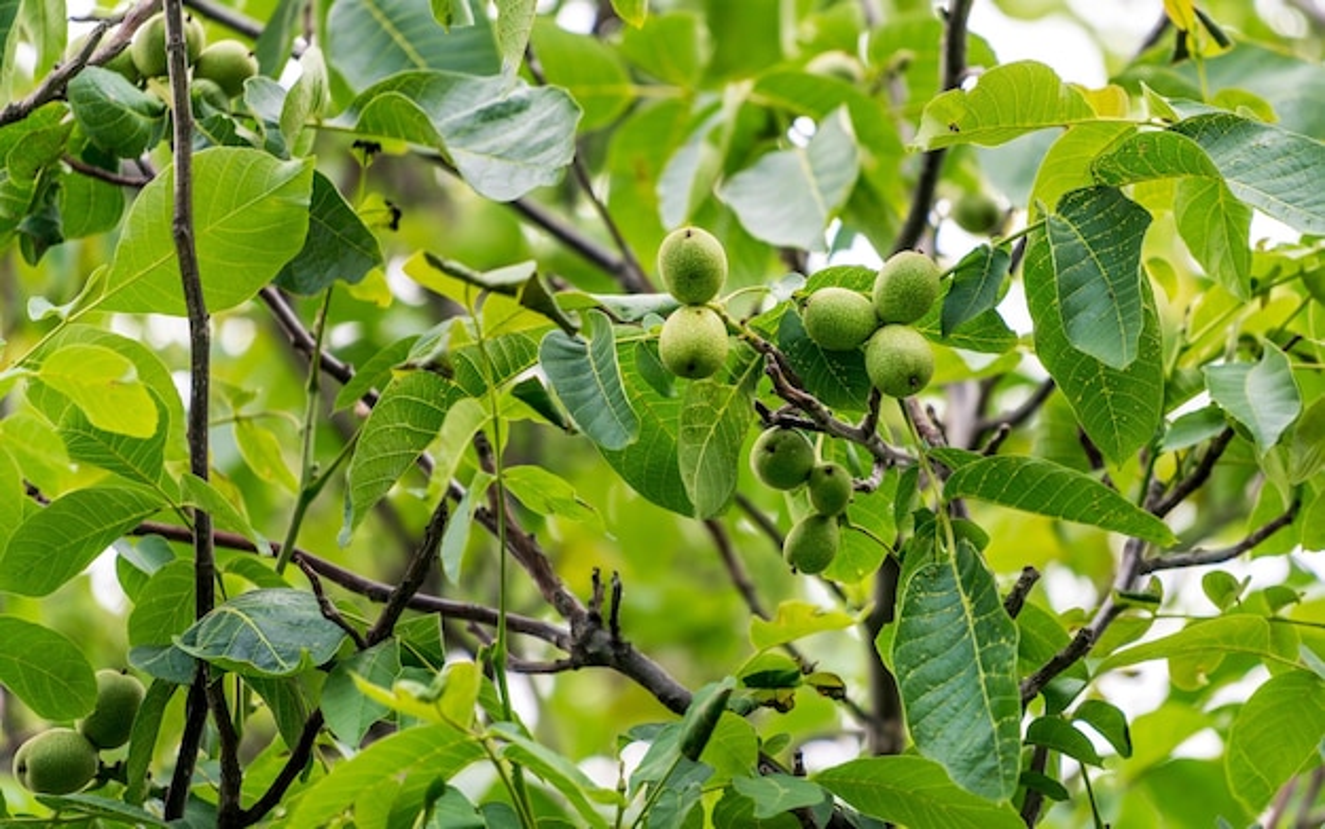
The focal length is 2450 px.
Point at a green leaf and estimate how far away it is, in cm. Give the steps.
Pixel: (959, 671)
Edges: (940, 555), (983, 796)
Size in pixels = √((983 − 940)² + (796 − 555)²) = 245 px
Actual size ≈ 13.0 cm
Depth = focal length × actual size ÷ size in pixels = 2450 × 13.0 ÷ 245 = 130.0 cm
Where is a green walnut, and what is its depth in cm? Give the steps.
Pixel: (56, 762)
Edges: (15, 768), (96, 756)
Size in pixels = √((96 − 15)² + (768 − 756)²) = 82 px
Actual size ≈ 4.9 cm
Depth = focal length × actual size ÷ size in pixels = 2450 × 4.9 ÷ 82 = 146.4 cm
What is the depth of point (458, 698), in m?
1.190
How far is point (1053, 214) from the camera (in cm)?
135.5
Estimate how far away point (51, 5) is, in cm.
156.0
